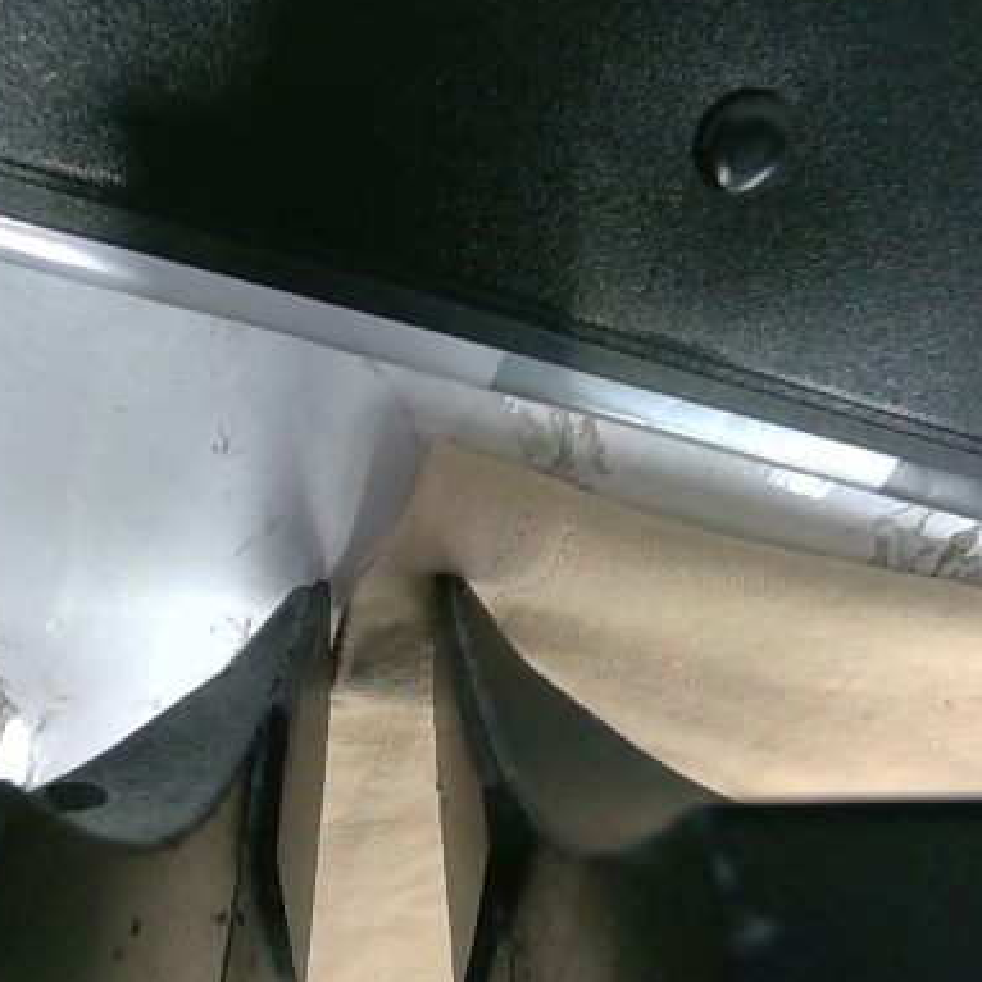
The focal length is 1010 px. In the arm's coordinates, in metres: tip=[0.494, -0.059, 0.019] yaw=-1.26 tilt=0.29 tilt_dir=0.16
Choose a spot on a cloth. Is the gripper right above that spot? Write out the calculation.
Cloth: at (775, 673)
Going straight down, the gripper lands at: (376, 591)
Offset right in the picture ≈ 0.064 m
Offset up in the picture ≈ -0.017 m
Picture right, in the arm's axes = (cos(yaw), sin(yaw)) = (cos(-1.26), sin(-1.26)) = (0.306, -0.952)
Picture up, in the arm's axes = (-sin(yaw), cos(yaw)) = (0.952, 0.306)
Move = offset right * picture right + offset up * picture up = 0.064 * (0.306, -0.952) + (-0.017) * (0.952, 0.306) = (0.003, -0.066) m
New position = tip + move = (0.494, -0.059) + (0.003, -0.066) = (0.497, -0.125) m
Length of the move = sqrt(0.003^2 + (-0.066)^2) = 0.066 m
Lined up (within 0.02 m)? 0.066 >= 0.02, so no
